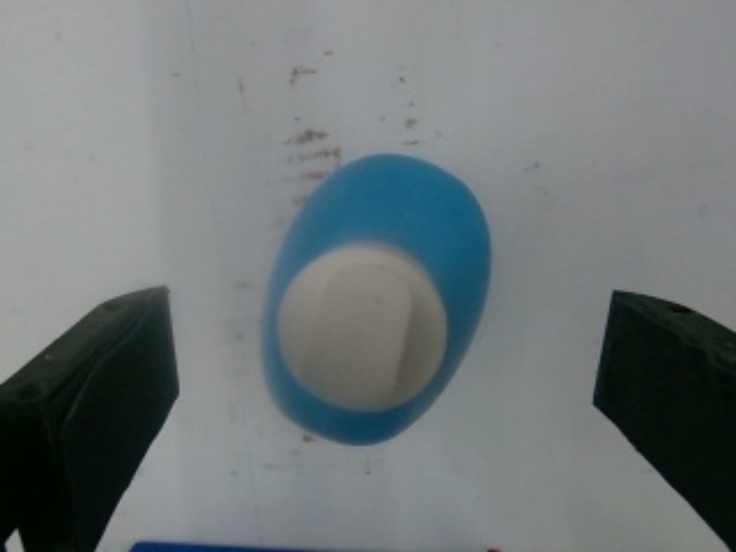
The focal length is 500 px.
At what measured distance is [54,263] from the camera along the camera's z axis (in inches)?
12.03

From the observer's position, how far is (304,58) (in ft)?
0.88

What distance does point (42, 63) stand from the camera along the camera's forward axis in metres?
0.28

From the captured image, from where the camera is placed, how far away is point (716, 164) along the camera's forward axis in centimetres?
26.1

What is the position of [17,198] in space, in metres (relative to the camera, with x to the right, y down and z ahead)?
(-0.223, -0.049, 0.300)

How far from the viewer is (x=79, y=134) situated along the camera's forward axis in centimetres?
28.8

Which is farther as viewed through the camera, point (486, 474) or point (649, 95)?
point (486, 474)

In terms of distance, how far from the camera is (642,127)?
260 millimetres

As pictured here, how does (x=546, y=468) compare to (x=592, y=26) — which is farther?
(x=546, y=468)

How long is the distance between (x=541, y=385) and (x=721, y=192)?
0.13 metres

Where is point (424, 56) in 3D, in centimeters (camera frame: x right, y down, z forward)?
(2.9, -11.5, 26.3)

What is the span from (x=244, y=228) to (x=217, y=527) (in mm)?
204

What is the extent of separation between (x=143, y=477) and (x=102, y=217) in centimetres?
17.6

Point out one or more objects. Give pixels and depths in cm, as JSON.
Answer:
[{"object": "bottle", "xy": [369, 311], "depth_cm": 8.4}]

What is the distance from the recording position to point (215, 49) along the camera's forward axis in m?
0.27

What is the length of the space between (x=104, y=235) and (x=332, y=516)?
22.8 centimetres

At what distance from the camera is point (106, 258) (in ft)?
0.99
